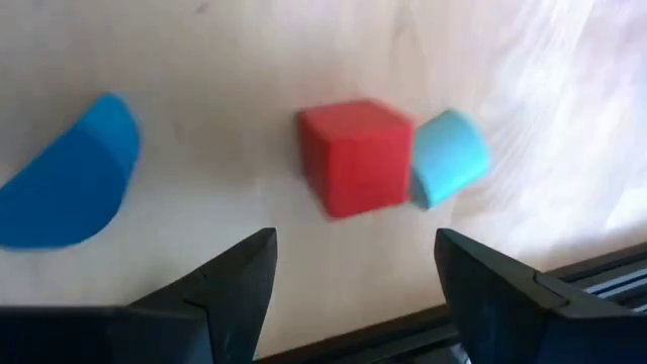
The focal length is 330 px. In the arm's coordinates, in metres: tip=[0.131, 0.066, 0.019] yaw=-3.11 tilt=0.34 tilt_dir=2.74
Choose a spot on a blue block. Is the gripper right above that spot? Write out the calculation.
Blue block: pixel (452, 160)
Going straight down, the gripper lands at: (326, 193)
Error right in the picture ~ 0.048 m
Error up in the picture ~ 0.014 m
Picture right, in the arm's axes = (cos(yaw), sin(yaw)) = (cos(-3.11), sin(-3.11)) = (-1.000, -0.032)
Picture up, in the arm's axes = (-sin(yaw), cos(yaw)) = (0.032, -1.000)
Move = error right * picture right + error up * picture up = 0.048 * (-1.000, -0.032) + 0.014 * (0.032, -1.000) = (-0.048, -0.016) m
New position = tip + move = (0.131, 0.066) + (-0.048, -0.016) = (0.083, 0.050) m
Length of the move = sqrt((-0.048)**2 + (-0.016)**2) = 0.051 m
Lined up (within 0.02 m)? 0.051 >= 0.02, so no
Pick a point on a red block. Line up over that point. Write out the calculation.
Red block: pixel (356, 134)
Going straight down, the gripper lands at: (326, 193)
Error right in the picture ~ -0.001 m
Error up in the picture ~ 0.036 m
Picture right, in the arm's axes = (cos(yaw), sin(yaw)) = (cos(-3.11), sin(-3.11)) = (-1.000, -0.032)
Picture up, in the arm's axes = (-sin(yaw), cos(yaw)) = (0.032, -1.000)
Move = error right * picture right + error up * picture up = -0.001 * (-1.000, -0.032) + 0.036 * (0.032, -1.000) = (0.002, -0.036) m
New position = tip + move = (0.131, 0.066) + (0.002, -0.036) = (0.133, 0.030) m
Length of the move = sqrt(0.002**2 + (-0.036)**2) = 0.036 m
Lined up before the move (within 0.02 m)? 0.036 >= 0.02, so no
